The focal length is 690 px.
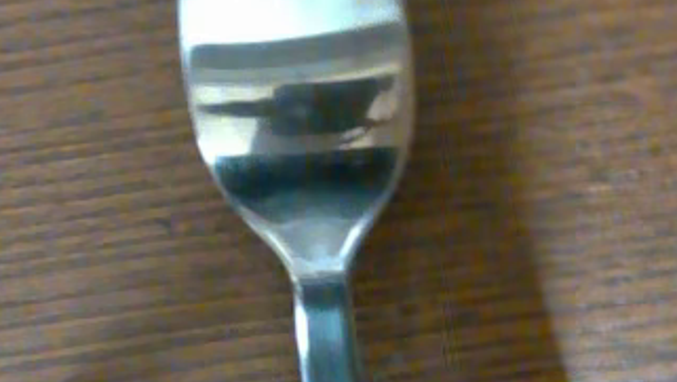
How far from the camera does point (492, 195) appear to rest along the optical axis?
98 millimetres

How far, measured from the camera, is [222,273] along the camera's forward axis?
9.6 centimetres

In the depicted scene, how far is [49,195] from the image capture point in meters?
0.094

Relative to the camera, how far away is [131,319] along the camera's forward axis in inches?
3.76

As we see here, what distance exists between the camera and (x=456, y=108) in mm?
97

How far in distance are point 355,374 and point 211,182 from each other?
3.3 centimetres

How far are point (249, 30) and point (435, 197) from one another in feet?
0.117

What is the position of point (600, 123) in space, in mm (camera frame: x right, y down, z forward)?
(37, -9, 98)

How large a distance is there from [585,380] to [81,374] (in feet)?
0.237

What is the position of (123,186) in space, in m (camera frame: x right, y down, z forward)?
(-0.030, -0.001, 0.095)

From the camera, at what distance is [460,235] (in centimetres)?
9.8

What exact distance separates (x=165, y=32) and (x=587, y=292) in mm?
70

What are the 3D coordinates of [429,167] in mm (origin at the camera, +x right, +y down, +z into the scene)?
(13, -3, 97)

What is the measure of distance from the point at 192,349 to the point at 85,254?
2.0 centimetres

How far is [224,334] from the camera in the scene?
9.6 cm

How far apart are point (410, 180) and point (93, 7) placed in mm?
50

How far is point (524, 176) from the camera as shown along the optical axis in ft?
0.321

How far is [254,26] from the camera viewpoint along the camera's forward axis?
0.080 meters
